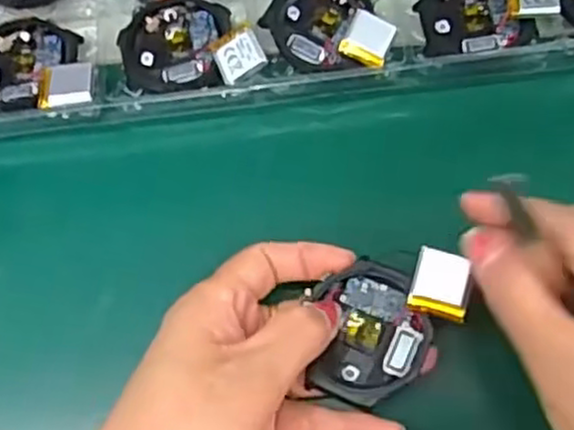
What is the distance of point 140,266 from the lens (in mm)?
327

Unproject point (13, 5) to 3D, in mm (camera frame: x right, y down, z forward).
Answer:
(-133, -102, 356)

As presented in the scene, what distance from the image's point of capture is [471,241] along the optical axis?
0.249 m

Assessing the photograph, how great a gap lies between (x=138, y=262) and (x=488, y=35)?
0.190 metres

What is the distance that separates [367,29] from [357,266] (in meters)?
0.114

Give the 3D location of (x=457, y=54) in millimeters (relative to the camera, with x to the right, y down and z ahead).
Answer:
(79, -75, 326)

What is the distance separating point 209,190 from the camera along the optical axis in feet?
1.101

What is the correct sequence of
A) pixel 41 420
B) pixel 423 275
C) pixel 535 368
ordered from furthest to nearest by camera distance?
pixel 41 420
pixel 423 275
pixel 535 368

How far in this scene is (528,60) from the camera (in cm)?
32.6

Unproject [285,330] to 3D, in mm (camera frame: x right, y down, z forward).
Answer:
(0, 39, 245)

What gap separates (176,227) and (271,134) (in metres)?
0.061

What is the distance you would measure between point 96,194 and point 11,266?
48 mm

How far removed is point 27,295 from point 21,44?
12.0 centimetres

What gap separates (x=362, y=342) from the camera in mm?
274

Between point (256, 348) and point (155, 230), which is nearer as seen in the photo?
point (256, 348)

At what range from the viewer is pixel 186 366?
241mm

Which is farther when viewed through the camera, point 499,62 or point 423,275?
point 499,62

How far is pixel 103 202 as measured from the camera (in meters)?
0.330

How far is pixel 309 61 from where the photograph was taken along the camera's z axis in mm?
326

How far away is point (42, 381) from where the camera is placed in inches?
12.31

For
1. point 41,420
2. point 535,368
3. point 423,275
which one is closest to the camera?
point 535,368

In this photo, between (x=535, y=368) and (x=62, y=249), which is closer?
(x=535, y=368)
